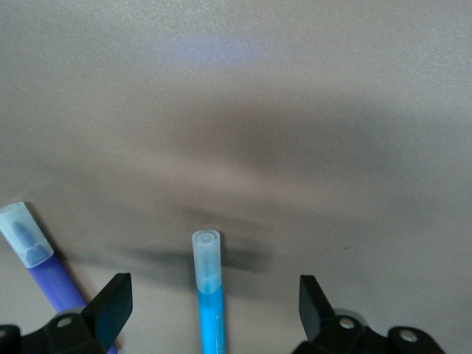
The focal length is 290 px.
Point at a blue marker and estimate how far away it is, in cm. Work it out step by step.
Position in the image: (211, 310)
Edges: (197, 292), (222, 291)
Size in the image = sqrt((222 - 197)^2 + (292 - 291)^2) = 25 px
Actual size ≈ 1.5 cm
Depth = focal length * actual size / size in the image = 290 * 1.5 / 25 = 17.4 cm
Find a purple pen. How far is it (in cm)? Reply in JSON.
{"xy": [37, 259], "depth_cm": 16.2}
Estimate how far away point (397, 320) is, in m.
0.188
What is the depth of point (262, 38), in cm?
12.4
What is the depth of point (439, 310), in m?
0.184
